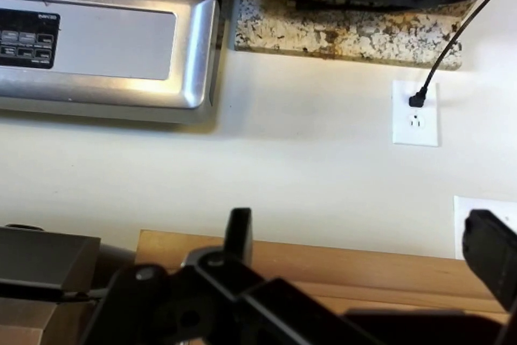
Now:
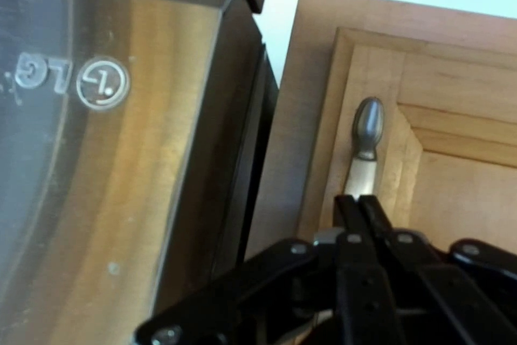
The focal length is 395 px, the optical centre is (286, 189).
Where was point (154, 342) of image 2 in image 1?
on the gripper
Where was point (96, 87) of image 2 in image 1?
out of view
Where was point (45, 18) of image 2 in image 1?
out of view
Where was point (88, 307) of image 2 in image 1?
out of view
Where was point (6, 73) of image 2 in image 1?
out of view
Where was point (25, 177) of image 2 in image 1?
out of view
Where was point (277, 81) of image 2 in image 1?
hidden
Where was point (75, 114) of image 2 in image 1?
out of view
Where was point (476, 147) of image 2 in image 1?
hidden
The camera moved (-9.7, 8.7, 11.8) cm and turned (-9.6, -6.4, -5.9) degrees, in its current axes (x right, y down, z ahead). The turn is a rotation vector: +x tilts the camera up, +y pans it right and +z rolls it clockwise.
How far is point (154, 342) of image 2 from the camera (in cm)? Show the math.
Match in image 1: it moves with the camera, so can't triangulate
Depth by eye ≈ 8.3 cm
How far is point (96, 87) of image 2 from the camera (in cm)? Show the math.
Match in image 1: out of view, so can't triangulate
Depth by eye ≈ 13.1 cm
